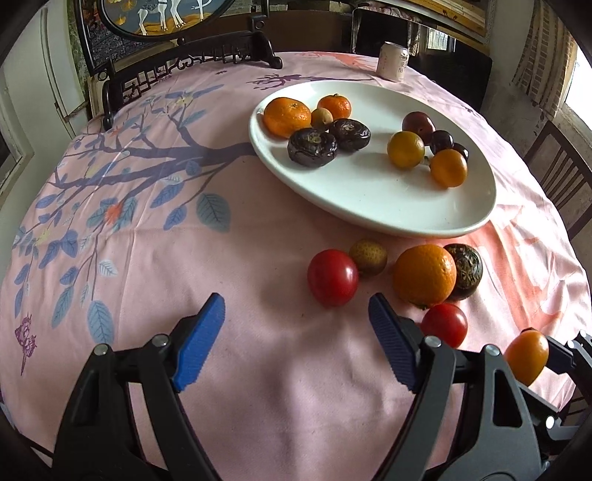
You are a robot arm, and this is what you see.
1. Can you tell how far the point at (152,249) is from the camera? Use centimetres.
14.8 centimetres.
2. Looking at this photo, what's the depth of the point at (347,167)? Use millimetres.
190 millimetres, roughly.
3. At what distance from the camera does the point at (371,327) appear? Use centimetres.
Maybe 12.3 centimetres.
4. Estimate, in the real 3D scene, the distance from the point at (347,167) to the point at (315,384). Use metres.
0.169 metres or so.
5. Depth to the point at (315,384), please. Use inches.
Roughly 4.1 inches.
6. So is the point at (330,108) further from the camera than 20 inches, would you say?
Nope.
